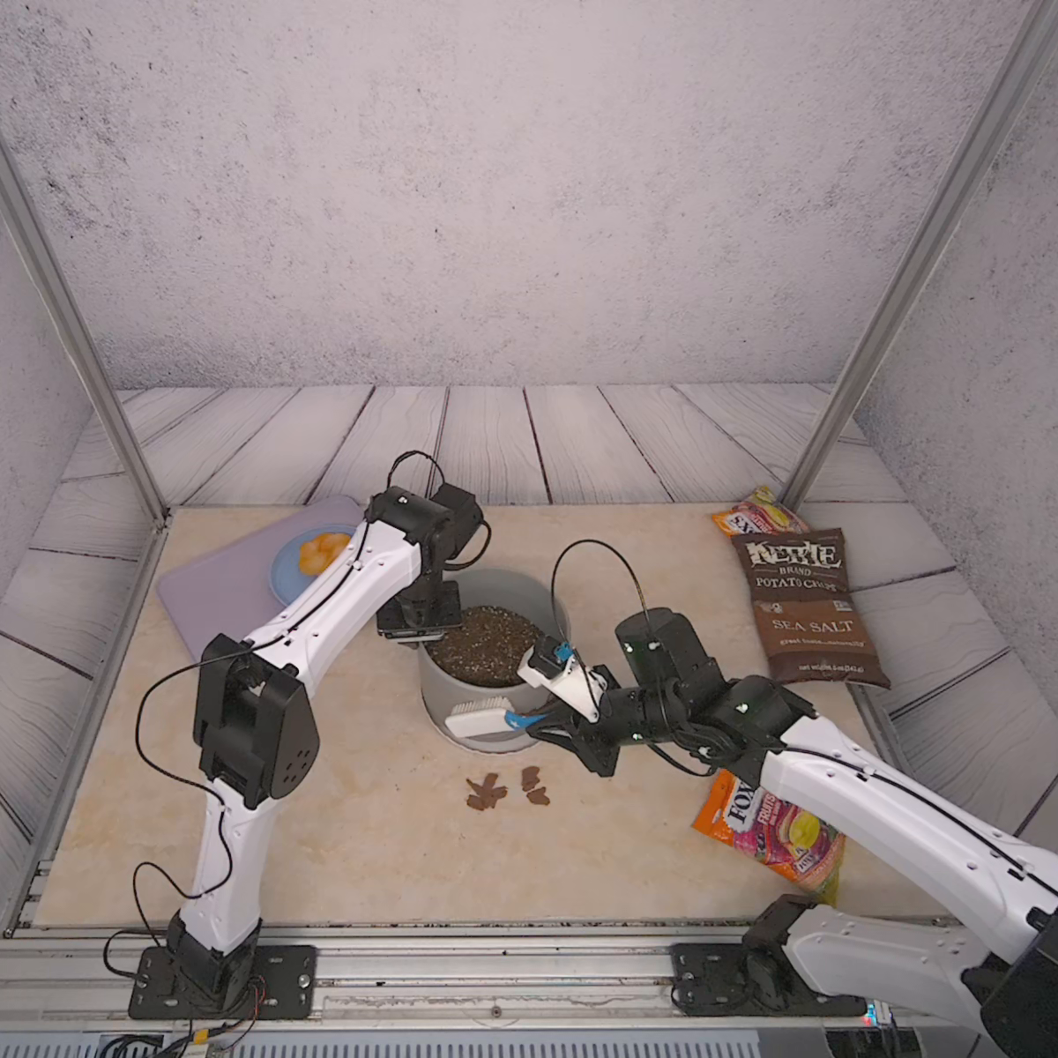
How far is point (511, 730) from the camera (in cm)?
77.3
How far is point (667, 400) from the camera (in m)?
1.098
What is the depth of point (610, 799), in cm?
88.4
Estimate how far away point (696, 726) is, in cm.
57.3
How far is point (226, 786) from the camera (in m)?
0.571
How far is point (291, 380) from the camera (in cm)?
107.6
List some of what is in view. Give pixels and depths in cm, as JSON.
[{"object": "aluminium base rail", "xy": [707, 977], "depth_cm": 74.2}, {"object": "brown Kettle chips bag", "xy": [808, 626], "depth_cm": 103.4}, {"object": "orange Fox's candy bag", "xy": [763, 515], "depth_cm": 117.7}, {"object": "purple cutting board", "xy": [213, 594], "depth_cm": 112.4}]
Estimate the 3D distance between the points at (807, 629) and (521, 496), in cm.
52.2
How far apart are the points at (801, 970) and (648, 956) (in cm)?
19.7
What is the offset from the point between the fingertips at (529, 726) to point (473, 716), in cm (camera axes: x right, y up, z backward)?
-6.1, -0.2, -5.9
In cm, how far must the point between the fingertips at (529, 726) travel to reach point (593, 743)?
10.6
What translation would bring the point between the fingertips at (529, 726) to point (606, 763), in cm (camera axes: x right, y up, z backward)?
6.6, -1.6, 8.4
